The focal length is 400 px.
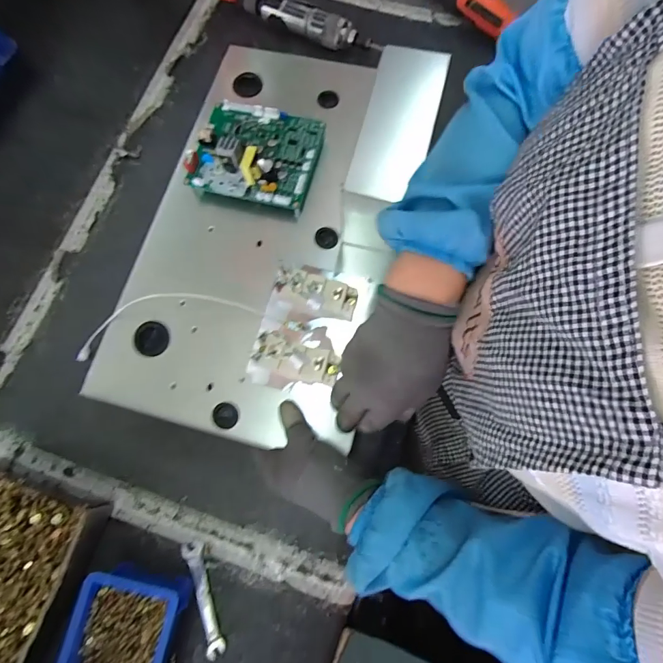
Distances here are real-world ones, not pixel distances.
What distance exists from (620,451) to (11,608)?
1.933ft

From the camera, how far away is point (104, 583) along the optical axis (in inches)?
16.38

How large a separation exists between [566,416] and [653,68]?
0.16m

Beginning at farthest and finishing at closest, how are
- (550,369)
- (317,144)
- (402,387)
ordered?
(317,144), (402,387), (550,369)

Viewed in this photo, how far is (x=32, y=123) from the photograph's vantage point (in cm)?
61.5

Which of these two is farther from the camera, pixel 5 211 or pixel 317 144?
pixel 5 211

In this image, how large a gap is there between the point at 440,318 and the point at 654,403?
0.17m

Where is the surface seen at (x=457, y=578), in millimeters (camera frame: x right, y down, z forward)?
(94, 184, 297)

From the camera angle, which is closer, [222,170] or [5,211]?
[222,170]

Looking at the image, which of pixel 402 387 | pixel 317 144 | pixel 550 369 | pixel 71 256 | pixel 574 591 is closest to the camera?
pixel 550 369

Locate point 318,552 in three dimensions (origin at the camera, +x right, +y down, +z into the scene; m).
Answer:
(-0.015, 0.251, 0.453)

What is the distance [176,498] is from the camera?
478mm

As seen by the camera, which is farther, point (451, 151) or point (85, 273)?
point (85, 273)

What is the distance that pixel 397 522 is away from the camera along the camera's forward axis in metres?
0.33

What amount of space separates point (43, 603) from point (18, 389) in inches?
10.24

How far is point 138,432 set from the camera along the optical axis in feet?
1.60

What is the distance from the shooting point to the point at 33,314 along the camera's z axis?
1.805 feet

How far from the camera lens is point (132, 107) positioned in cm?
64.3

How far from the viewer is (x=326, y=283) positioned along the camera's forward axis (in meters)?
0.45

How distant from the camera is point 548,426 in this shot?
0.20 meters

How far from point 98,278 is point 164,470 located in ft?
0.96

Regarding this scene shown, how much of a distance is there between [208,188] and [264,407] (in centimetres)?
27.8

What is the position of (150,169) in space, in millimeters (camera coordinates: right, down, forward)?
(-281, -251, 619)
